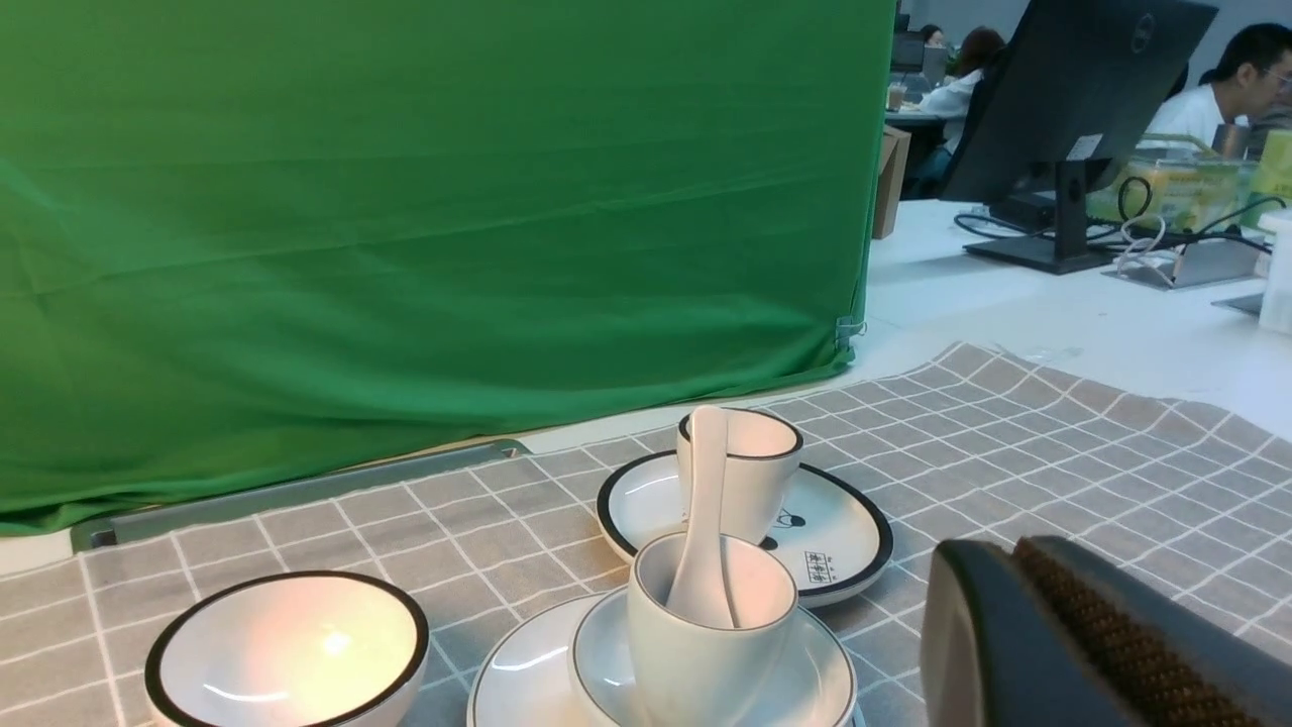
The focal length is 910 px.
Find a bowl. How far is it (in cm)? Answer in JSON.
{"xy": [294, 652], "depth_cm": 42.5}
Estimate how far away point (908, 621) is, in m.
0.539
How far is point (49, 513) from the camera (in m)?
0.561
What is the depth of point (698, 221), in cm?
77.1
